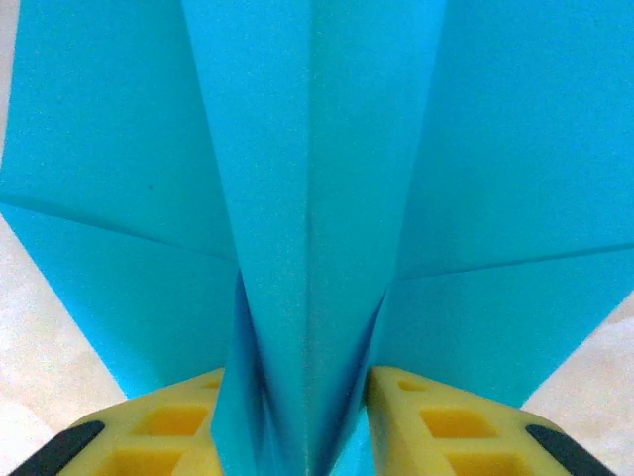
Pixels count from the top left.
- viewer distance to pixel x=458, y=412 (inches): 3
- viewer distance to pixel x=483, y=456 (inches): 2
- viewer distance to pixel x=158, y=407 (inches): 3
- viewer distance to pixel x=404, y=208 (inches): 3
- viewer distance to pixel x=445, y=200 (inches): 3
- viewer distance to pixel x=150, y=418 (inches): 3
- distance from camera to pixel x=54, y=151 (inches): 3
